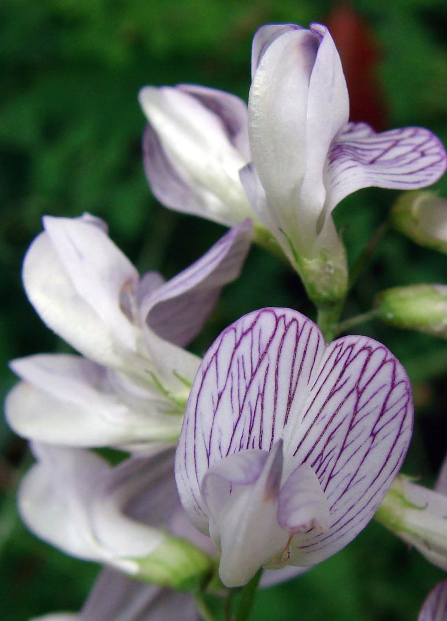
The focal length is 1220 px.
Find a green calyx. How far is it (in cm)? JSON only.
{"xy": [176, 565], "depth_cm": 8.1}
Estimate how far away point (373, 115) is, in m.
0.120
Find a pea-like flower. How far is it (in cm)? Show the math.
Position in the image: (289, 442)
Endpoints: (228, 585), (342, 338)
Size in pixels = √((342 − 228)² + (585 − 338)²) = 272 px
True size ≈ 1.4 cm
Depth = focal length × true size ÷ size in pixels = 1220 × 1.4 ÷ 272 = 6.3 cm
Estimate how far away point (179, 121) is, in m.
0.083
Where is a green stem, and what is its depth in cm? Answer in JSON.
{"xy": [367, 252], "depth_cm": 7.6}
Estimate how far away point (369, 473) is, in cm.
6.5
